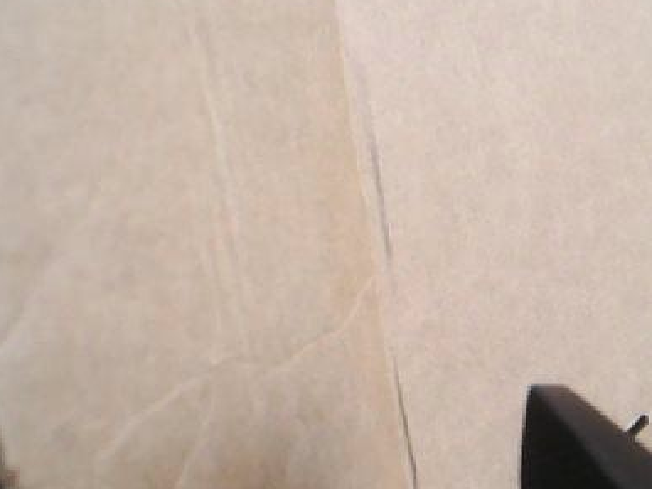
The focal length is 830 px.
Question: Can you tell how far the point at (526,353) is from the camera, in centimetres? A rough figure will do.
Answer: Approximately 21 cm.

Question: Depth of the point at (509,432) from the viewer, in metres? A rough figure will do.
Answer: Approximately 0.21 m.

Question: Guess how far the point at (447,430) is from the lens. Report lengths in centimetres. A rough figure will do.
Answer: Approximately 19 cm.

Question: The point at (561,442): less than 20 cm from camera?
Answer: Yes.

